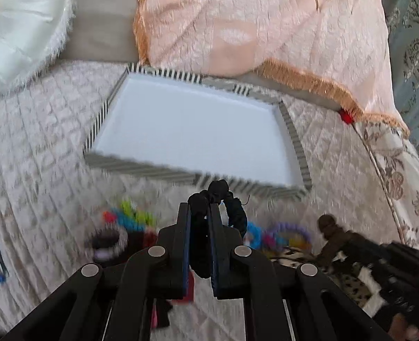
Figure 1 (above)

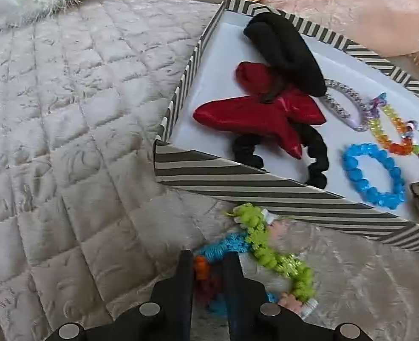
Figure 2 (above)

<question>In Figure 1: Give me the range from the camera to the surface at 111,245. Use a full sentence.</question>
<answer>The estimated depth of the surface at 111,245 from the camera is 17.8 cm.</answer>
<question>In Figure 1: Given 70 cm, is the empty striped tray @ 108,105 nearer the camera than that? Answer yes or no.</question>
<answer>yes</answer>
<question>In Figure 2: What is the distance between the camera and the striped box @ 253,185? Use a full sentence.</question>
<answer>The depth of the striped box @ 253,185 is 12.5 cm.</answer>
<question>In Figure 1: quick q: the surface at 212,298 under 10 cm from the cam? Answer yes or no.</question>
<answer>no</answer>
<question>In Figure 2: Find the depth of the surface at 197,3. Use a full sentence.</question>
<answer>From the lens, the surface at 197,3 is about 33.9 cm away.</answer>
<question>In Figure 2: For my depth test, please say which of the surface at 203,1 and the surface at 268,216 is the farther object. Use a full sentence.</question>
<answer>Of the surface at 203,1 and the surface at 268,216, the one farther from the camera is the surface at 203,1.</answer>
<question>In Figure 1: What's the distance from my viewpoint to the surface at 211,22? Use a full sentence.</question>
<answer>The photo places the surface at 211,22 at a depth of 38.8 cm.</answer>
